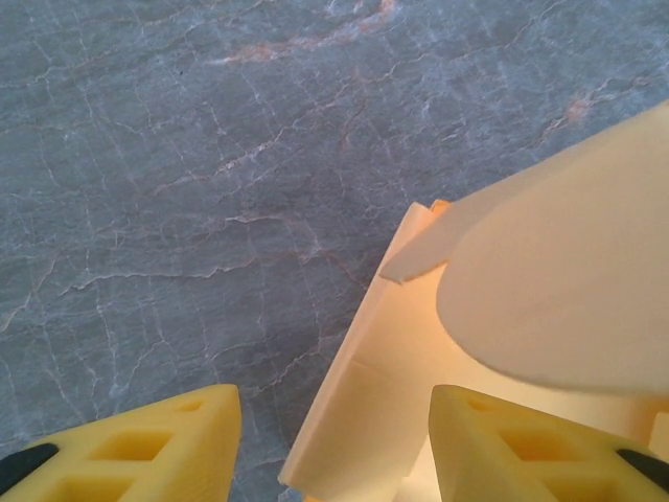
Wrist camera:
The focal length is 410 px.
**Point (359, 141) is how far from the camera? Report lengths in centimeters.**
I'd say 19.3 cm.

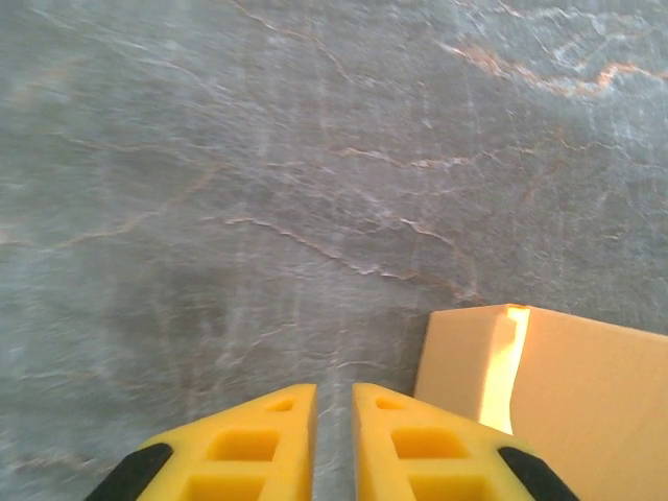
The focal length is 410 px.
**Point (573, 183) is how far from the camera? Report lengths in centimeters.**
I'd say 18.7 cm.

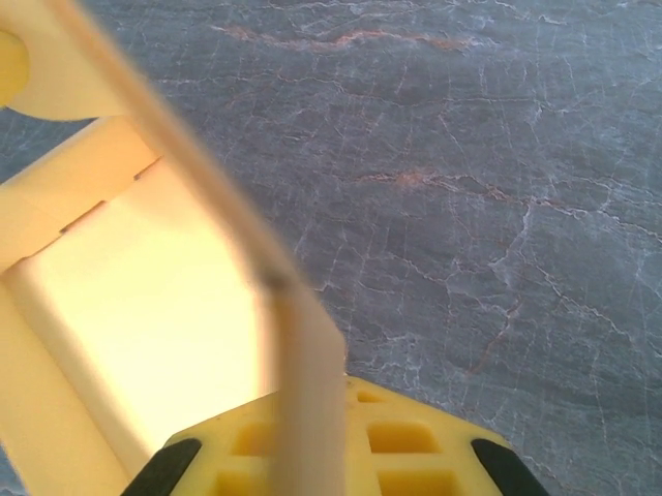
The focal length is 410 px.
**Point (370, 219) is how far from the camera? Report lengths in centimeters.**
I'd say 21.2 cm.

